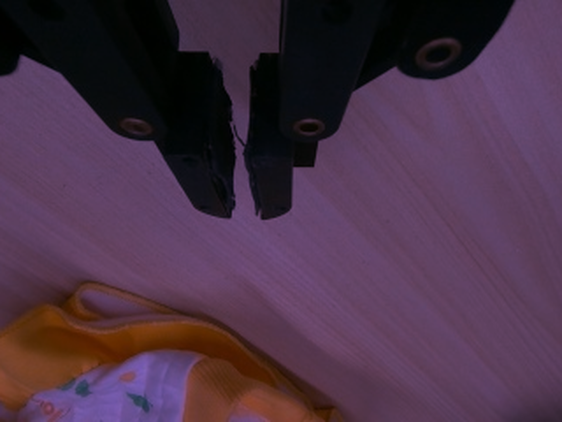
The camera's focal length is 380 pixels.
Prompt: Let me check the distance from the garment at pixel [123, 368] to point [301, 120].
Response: 13.7 centimeters

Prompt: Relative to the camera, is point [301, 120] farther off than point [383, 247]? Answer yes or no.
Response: No

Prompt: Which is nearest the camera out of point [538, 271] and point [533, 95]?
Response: Point [533, 95]

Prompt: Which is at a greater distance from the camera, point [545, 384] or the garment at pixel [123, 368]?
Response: Point [545, 384]

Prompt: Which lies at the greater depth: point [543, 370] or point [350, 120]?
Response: Point [543, 370]

